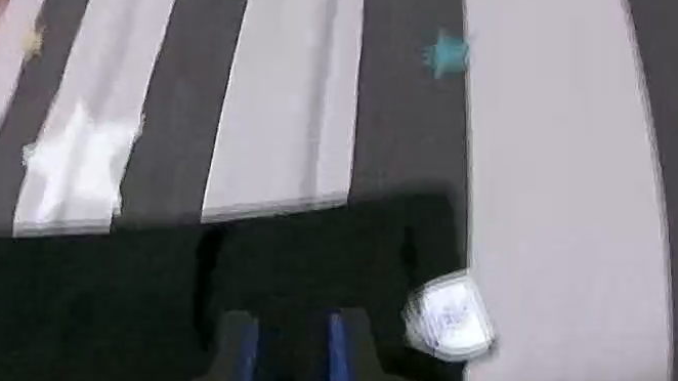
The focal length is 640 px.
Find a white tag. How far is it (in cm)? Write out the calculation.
Location: (446, 323)
Edge pixels: (409, 339), (484, 305)
Size in the image = sqrt((484 - 409)^2 + (339 - 305)^2) = 82 px
Real size ≈ 2.6 cm
Distance = focal length * real size / size in the image = 640 * 2.6 / 82 = 20.3 cm
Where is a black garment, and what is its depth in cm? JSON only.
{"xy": [8, 360], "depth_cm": 24.1}
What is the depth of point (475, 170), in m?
0.216
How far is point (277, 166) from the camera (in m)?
0.249
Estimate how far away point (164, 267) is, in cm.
24.1
